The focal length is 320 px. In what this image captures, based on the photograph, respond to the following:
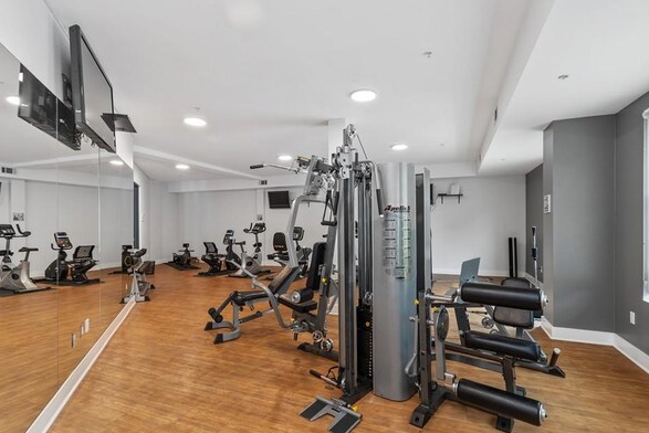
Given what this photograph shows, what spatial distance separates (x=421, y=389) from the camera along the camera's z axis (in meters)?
2.18

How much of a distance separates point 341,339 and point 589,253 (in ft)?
9.79

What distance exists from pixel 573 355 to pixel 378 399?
2201 mm

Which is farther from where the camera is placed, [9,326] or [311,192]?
[311,192]

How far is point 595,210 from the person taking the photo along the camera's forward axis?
3.42 m

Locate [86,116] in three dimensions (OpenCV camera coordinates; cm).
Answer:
(-180, -76, 244)

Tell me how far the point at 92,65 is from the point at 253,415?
9.60ft

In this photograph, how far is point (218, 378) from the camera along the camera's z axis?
2.76 m

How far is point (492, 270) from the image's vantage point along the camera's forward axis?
790 centimetres

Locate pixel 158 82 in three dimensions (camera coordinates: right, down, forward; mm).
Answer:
(-1676, -1357, 3253)

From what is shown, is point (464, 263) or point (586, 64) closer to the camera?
point (586, 64)

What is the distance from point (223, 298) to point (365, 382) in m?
3.82

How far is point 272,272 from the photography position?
8.58 meters

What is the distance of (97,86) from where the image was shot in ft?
8.81

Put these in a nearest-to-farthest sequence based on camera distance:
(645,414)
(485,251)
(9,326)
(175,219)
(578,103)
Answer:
(9,326) < (645,414) < (578,103) < (485,251) < (175,219)

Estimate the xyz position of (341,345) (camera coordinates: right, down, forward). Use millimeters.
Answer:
(134, 1032, 2518)

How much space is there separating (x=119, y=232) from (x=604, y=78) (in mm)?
5481

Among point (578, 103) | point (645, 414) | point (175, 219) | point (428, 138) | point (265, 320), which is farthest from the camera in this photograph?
point (175, 219)

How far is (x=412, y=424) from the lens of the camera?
6.75 ft

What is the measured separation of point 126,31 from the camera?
2406mm

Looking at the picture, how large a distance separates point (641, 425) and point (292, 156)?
6.05m

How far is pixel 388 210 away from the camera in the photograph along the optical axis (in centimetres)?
235

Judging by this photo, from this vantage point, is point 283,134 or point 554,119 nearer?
point 554,119
